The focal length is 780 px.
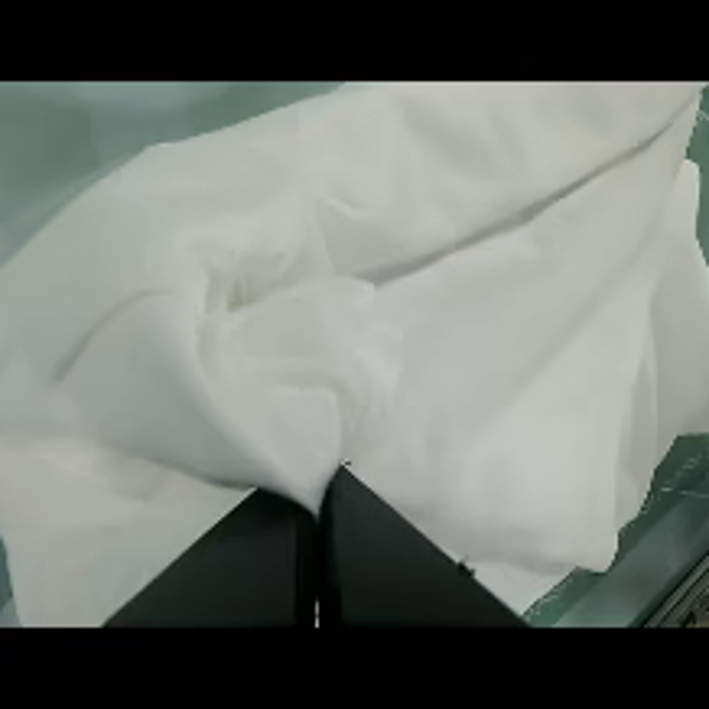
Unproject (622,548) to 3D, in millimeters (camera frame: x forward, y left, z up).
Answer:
(510, -174, -126)

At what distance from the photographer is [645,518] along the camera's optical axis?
0.531 meters

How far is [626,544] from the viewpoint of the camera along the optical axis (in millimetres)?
513

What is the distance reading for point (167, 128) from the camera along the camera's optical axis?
28.9 centimetres

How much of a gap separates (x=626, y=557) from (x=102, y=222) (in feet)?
1.315

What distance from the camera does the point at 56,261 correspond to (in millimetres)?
259

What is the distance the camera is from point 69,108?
265mm

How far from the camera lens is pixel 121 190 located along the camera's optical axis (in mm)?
274

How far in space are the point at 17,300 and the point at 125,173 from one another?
6.0 cm

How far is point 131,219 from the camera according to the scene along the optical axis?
0.272 metres

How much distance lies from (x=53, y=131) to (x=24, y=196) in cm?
2.5

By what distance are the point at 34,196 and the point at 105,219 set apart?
2.4 cm

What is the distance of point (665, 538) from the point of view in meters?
0.546

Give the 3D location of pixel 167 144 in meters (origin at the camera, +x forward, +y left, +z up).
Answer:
(0.289, 0.069, 0.078)

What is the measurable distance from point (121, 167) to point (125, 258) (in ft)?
0.120

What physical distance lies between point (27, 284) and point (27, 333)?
0.054ft

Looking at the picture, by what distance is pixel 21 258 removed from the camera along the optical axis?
0.254m

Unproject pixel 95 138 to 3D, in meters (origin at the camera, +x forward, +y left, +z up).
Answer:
(0.271, 0.090, 0.076)
